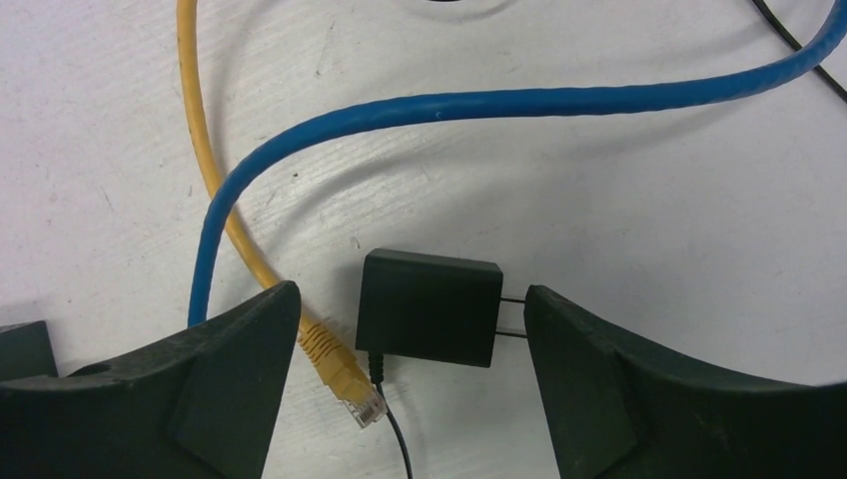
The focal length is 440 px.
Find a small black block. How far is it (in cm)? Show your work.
Position in the image: (430, 294)
Edge pixels: (361, 299), (497, 316)
Size in pixels = sqrt((497 - 361)**2 + (316 - 299)**2) = 137 px
True size ~ 4.8 cm
Depth = focal length * true size / size in pixels = 440 * 4.8 / 137 = 15.4 cm
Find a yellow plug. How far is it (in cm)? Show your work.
Position in the image: (331, 356)
Edge pixels: (310, 327), (374, 420)
Size in pixels = sqrt((374 - 310)**2 + (420 - 327)**2) = 113 px
True size ~ 4.2 cm
Depth = focal length * true size / size in pixels = 440 * 4.2 / 113 = 16.4 cm
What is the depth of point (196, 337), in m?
0.093
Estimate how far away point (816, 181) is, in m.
0.162
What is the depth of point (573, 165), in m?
0.167
